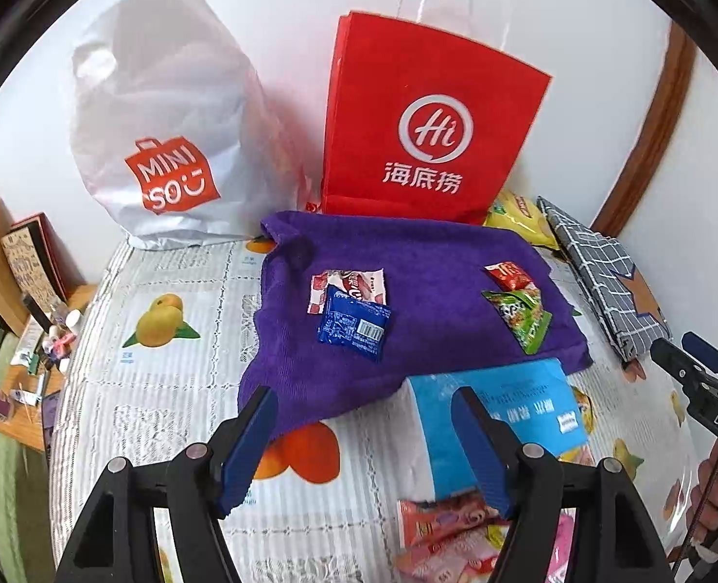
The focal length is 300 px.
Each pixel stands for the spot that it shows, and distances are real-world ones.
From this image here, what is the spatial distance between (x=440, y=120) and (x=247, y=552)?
0.424 metres

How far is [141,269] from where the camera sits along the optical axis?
11.35 inches

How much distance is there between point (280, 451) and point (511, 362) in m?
0.237

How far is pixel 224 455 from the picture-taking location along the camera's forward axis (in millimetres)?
67

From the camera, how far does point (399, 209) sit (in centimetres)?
36.1

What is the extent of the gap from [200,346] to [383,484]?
196mm

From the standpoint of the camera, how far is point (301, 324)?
24.6cm

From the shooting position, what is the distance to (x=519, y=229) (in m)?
0.417

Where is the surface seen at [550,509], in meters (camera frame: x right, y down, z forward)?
(0.044, 0.049, 0.044)

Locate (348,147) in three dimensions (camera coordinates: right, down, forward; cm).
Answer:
(-1.2, -15.6, 29.8)

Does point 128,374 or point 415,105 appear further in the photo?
point 415,105

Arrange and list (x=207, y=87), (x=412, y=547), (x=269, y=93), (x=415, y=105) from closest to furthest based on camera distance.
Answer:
(x=412, y=547), (x=207, y=87), (x=415, y=105), (x=269, y=93)

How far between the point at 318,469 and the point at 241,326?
145 mm

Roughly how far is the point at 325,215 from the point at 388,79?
0.169 metres

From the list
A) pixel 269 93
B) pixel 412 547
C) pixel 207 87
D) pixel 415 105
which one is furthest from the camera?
pixel 269 93

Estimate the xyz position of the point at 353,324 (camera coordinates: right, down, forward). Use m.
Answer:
(-0.005, 0.028, 0.252)

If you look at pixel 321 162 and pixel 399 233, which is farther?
pixel 321 162

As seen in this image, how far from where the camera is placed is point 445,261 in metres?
0.366

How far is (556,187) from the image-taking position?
1.634ft

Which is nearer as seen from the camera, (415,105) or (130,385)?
(130,385)

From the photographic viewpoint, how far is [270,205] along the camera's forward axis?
1.029 feet

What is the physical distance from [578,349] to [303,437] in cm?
29.9

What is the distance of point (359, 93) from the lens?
0.250 metres
